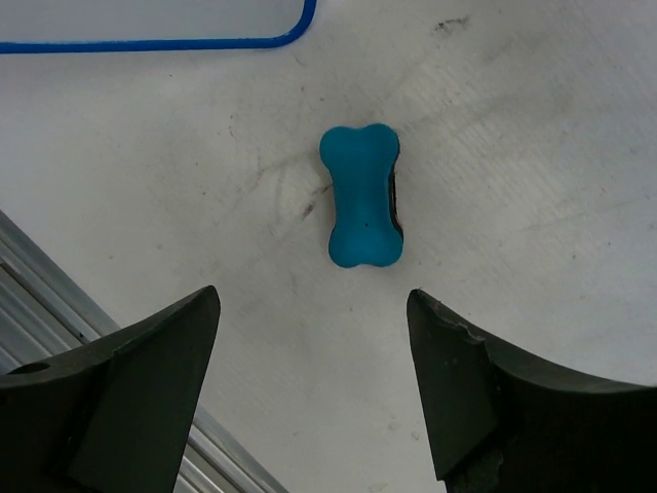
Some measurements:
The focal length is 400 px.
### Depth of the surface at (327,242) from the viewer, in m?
0.233 m

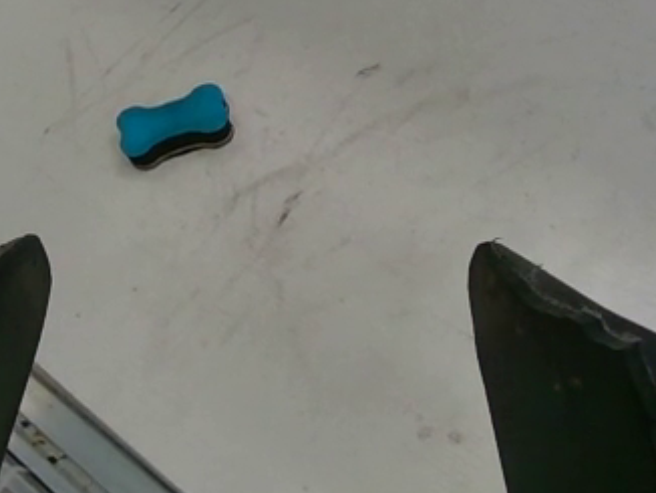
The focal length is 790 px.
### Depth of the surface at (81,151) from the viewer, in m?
0.524 m

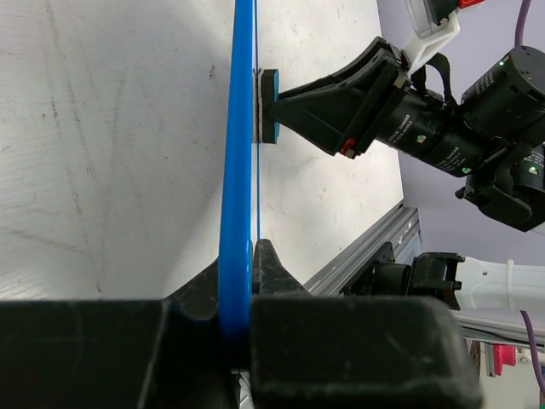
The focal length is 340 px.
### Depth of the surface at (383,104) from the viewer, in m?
0.289 m

